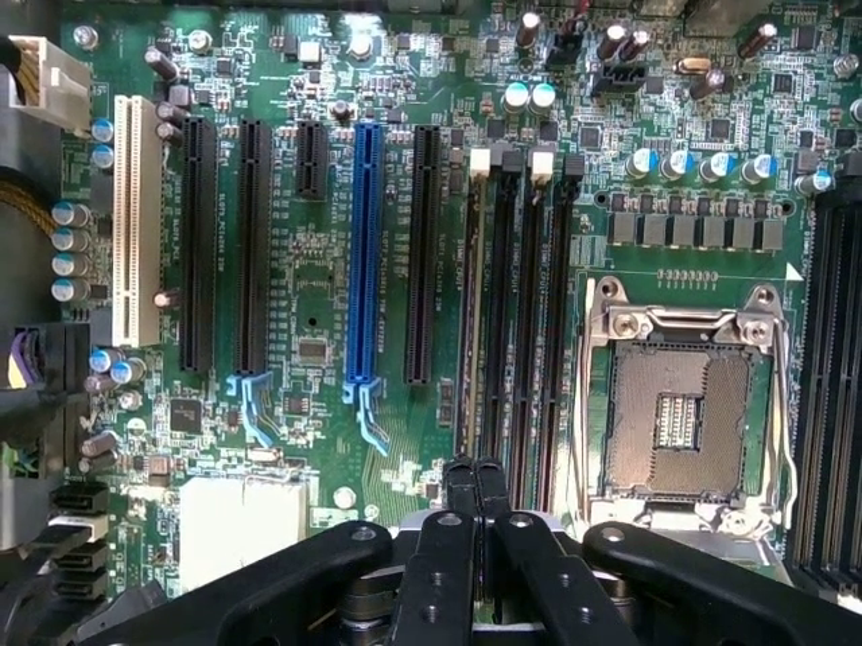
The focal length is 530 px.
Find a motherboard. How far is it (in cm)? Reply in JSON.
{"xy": [369, 248], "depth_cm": 18.6}
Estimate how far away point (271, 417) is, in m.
0.197
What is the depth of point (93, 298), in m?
0.195
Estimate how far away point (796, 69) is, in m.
0.184
